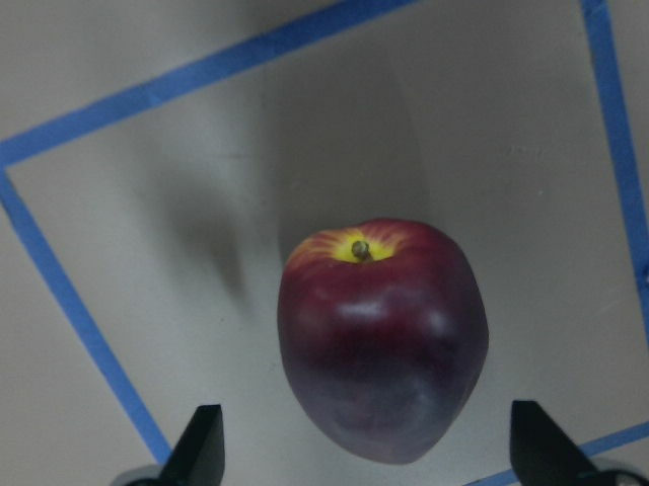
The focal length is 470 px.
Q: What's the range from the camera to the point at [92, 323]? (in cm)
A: 18.6 cm
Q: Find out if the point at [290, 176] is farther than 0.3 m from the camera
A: No
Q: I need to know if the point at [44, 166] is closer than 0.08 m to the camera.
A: No
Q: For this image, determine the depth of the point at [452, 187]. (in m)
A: 0.177 m
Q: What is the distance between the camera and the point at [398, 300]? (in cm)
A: 15.6 cm
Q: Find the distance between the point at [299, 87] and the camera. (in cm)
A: 16.1 cm
